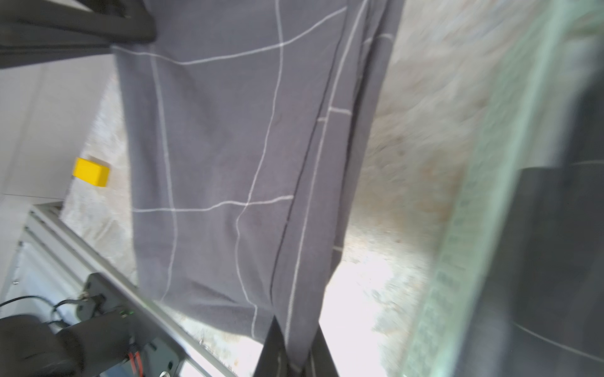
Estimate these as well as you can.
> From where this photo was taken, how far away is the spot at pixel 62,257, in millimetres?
Somewhere near 368 millimetres.
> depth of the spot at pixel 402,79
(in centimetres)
Depth: 22.0 centimetres.
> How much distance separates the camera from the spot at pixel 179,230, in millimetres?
It's roughly 125 millimetres from the lens.
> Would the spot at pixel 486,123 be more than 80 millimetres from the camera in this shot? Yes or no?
Yes
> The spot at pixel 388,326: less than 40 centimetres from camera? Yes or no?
Yes
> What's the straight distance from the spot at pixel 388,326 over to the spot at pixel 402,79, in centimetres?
Best guess: 23.3 centimetres.
